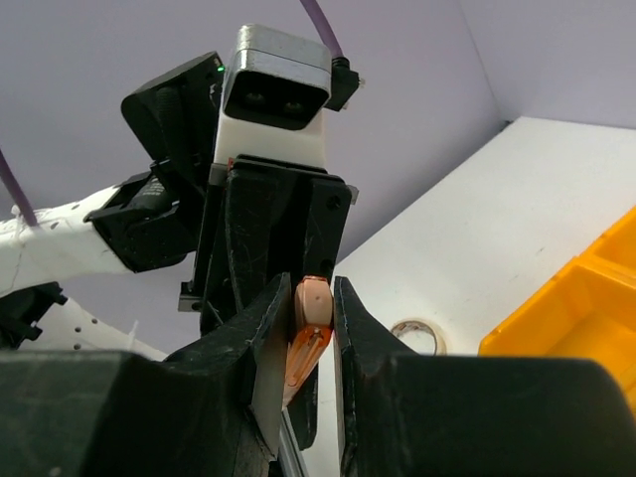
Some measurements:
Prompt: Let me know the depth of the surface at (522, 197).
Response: about 63 centimetres

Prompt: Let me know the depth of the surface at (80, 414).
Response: about 3 centimetres

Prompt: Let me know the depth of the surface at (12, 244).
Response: about 31 centimetres

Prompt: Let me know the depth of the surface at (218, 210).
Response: about 19 centimetres

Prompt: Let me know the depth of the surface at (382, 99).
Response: about 77 centimetres

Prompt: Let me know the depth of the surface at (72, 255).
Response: about 30 centimetres

